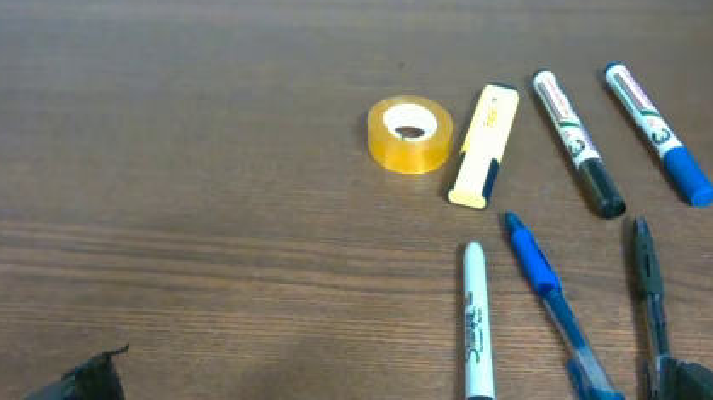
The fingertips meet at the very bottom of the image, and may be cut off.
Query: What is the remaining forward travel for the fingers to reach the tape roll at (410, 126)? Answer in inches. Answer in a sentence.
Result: Depth-wise, along the approach, the tape roll at (410, 126) lies in front of the fingers by 11in.
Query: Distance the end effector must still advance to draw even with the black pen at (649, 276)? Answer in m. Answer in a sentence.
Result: Along where the gripper points, the separation between its tips and the black pen at (649, 276) is 0.16m.
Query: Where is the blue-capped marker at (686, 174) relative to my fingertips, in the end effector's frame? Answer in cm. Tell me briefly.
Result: Go 17cm right, 6cm down and 23cm forward.
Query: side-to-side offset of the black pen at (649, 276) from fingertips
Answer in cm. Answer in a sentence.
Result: To line the gripper up with the black pen at (649, 276), it needs to move 13cm right.
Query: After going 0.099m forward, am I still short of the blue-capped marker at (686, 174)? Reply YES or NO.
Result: YES
